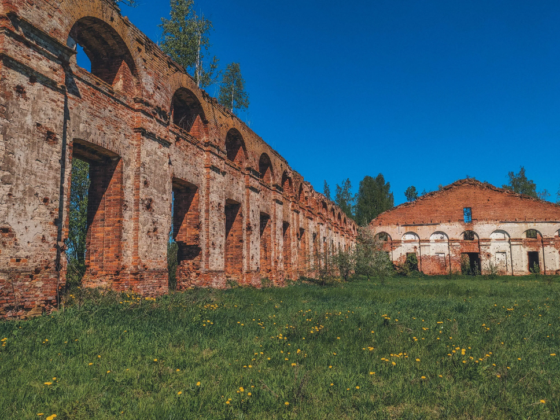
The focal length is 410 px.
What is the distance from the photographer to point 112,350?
5041mm

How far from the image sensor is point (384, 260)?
21828 mm

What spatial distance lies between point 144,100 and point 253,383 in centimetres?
755

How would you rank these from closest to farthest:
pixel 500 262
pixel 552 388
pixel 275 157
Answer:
1. pixel 552 388
2. pixel 275 157
3. pixel 500 262

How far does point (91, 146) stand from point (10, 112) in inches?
79.8

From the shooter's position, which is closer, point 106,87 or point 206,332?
point 206,332

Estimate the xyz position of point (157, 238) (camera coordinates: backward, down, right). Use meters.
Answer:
(-9.72, 0.69, -2.93)

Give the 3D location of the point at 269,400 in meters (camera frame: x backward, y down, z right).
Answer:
(-3.79, 1.78, -0.09)

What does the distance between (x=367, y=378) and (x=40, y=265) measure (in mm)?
5425

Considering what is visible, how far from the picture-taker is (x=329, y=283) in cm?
1765

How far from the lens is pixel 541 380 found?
446cm

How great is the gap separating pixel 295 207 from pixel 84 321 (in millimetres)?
16158

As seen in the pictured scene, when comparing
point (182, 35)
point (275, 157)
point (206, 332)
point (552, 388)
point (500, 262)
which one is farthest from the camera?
point (500, 262)

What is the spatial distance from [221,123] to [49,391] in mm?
11085

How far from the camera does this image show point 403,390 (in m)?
4.12

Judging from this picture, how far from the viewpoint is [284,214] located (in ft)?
66.1

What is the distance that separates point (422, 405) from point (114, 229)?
713 cm

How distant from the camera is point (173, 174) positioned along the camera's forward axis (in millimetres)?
10860

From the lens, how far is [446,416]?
3.57m

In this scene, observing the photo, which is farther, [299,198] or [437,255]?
[437,255]

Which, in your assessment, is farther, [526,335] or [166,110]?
[166,110]

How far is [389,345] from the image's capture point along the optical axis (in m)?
5.80

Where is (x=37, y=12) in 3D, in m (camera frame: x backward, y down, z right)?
(-6.88, -3.34, -4.10)
